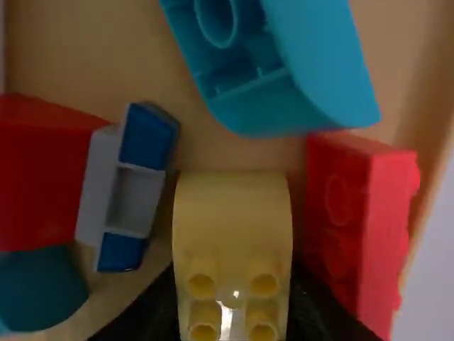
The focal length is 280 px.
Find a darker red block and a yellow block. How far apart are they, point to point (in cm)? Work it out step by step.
Darker red block: pixel (42, 175), depth ≈ 6.7 cm
Yellow block: pixel (233, 216), depth ≈ 7.5 cm
Offset across the image ≈ 4.8 cm
Depth offset = 7.5 − 6.7 = 0.8 cm
Straight-line distance = √(offset across the image² + depth offset²) = √(4.8² + 0.8²) = 4.9 cm
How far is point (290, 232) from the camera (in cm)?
7.6
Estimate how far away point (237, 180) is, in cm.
8.2
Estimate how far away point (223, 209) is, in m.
0.076
